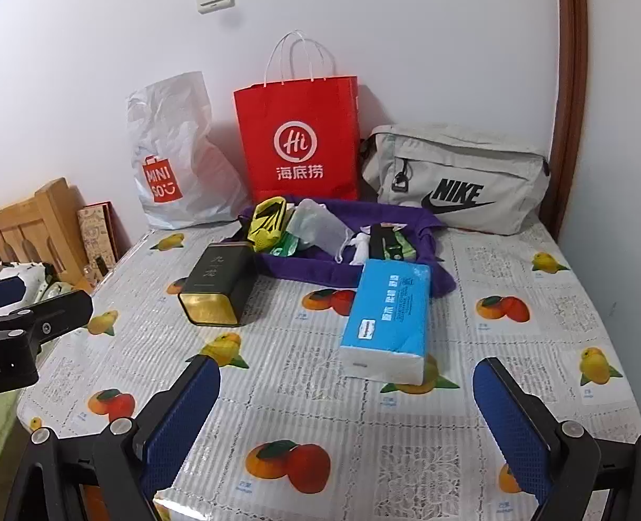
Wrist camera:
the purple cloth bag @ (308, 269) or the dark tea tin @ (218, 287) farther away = The purple cloth bag
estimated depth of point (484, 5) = 47.1 centimeters
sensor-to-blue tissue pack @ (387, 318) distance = 34.0 centimeters
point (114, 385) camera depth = 35.2 centimeters
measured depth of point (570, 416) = 24.8 centimeters
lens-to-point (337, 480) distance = 25.1 centimeters
